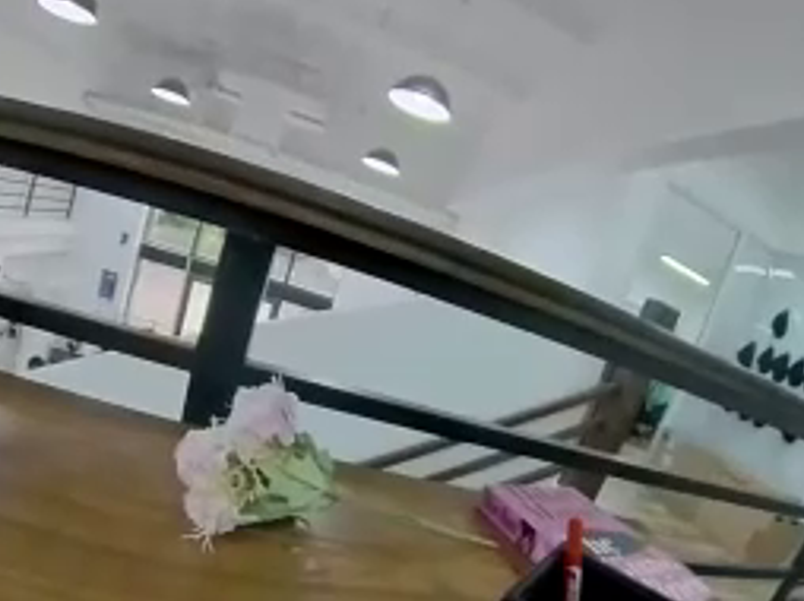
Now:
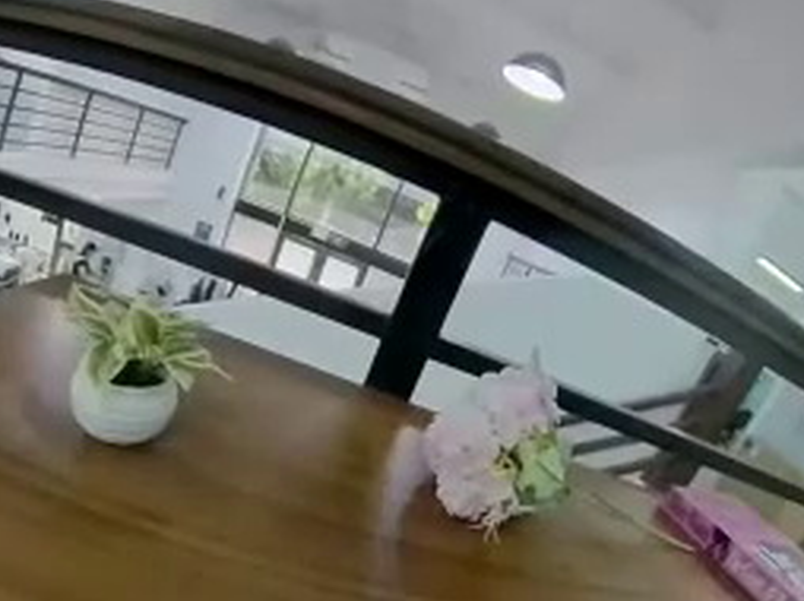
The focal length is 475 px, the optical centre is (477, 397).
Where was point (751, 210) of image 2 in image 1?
[640, 210]
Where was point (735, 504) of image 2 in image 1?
[564, 495]
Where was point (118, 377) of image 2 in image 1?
out of view
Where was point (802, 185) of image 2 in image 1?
[687, 180]
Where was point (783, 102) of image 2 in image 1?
[657, 103]
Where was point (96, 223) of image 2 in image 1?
out of view
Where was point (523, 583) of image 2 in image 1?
[256, 587]
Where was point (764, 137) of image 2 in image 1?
[642, 138]
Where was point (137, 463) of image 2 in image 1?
out of view
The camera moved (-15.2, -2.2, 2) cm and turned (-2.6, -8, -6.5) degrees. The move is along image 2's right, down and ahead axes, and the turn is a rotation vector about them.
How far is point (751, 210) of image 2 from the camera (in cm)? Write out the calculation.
In image 1: (640, 210)
Lens distortion: too large to triangulate
Depth ≈ 303.9 cm
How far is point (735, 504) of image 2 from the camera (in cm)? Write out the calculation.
In image 1: (564, 495)
Lens distortion: too large to triangulate
Depth ≈ 56.7 cm
